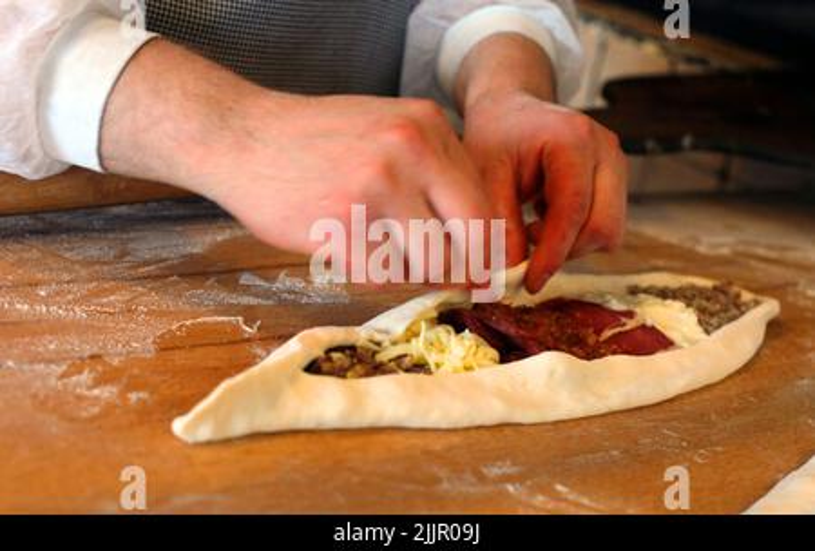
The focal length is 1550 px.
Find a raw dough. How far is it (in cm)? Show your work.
Pixel: (466, 392)
Edges: (172, 425), (759, 343)
Size in the image = √((759 − 172)² + (425 − 343)²) = 593 px
Real size ≈ 29.0 cm
Depth = focal length × real size ÷ size in the image = 1550 × 29.0 ÷ 593 = 75.8 cm
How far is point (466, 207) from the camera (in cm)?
73.1
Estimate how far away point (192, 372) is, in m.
0.766
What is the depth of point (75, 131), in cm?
78.2
